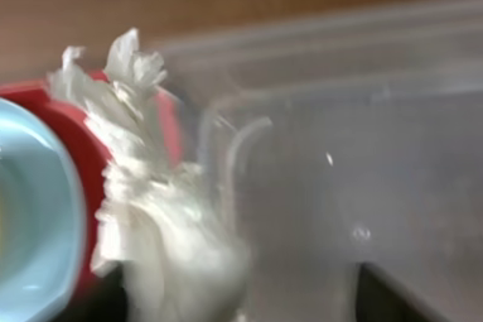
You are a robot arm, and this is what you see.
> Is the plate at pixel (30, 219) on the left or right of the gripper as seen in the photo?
Left.
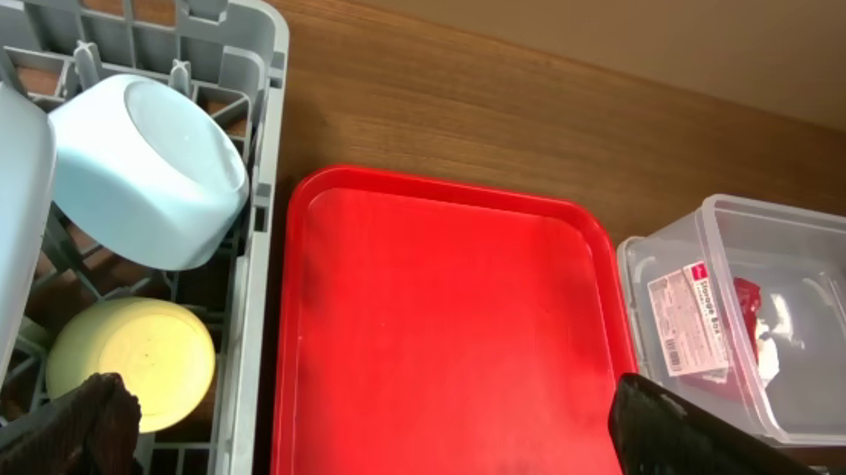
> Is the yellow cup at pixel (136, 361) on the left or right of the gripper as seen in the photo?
Left.
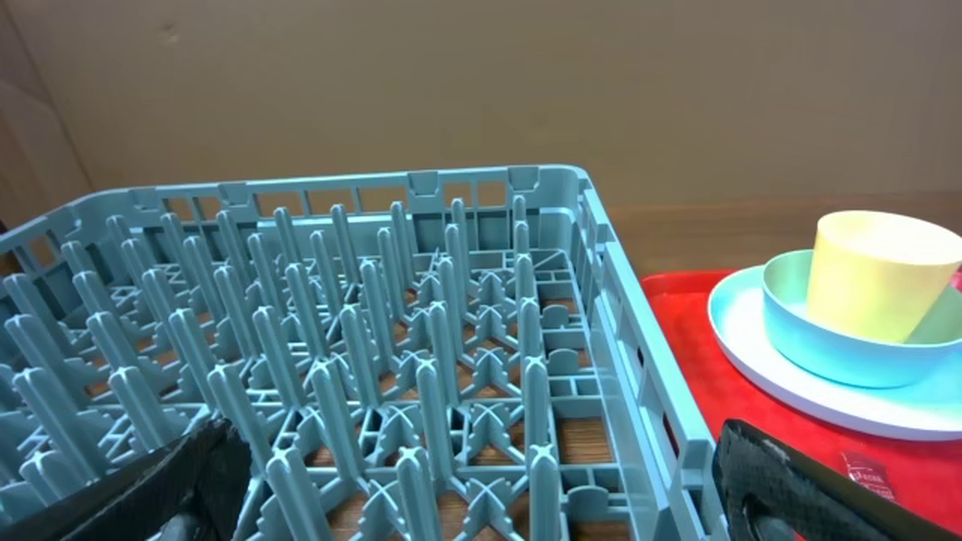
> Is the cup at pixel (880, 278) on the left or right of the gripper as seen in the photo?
Right.
